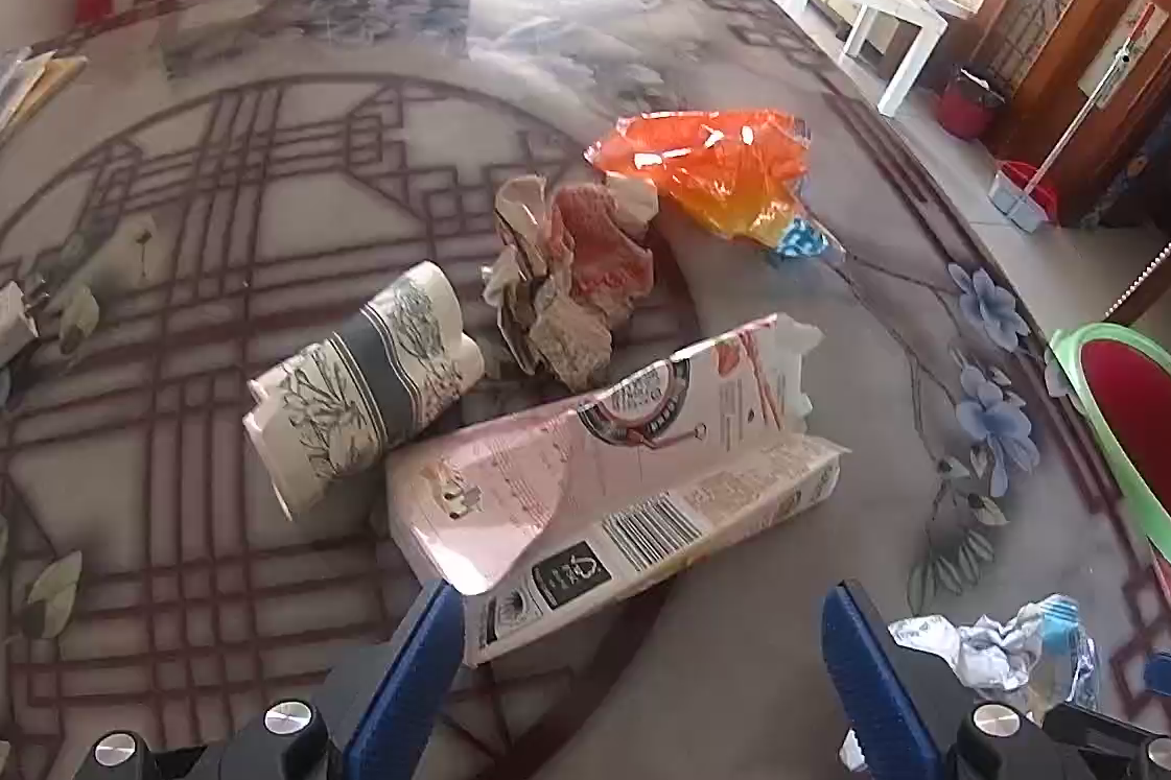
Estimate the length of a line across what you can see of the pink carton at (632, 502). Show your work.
Actual size ≈ 5.9 cm
Opposite edges: (592, 394), (661, 581)
Size in pixels = √((661 - 592)² + (581 - 394)²) = 199 px
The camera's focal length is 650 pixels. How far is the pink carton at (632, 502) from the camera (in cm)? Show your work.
Depth = focal length · actual size / size in pixels = 650 · 5.9 / 199 = 19.3 cm
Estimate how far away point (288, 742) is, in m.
0.066
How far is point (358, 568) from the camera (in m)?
0.200
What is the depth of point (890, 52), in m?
2.082
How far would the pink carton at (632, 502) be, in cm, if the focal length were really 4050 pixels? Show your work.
Depth = focal length · actual size / size in pixels = 4050 · 5.9 / 199 = 120.1 cm
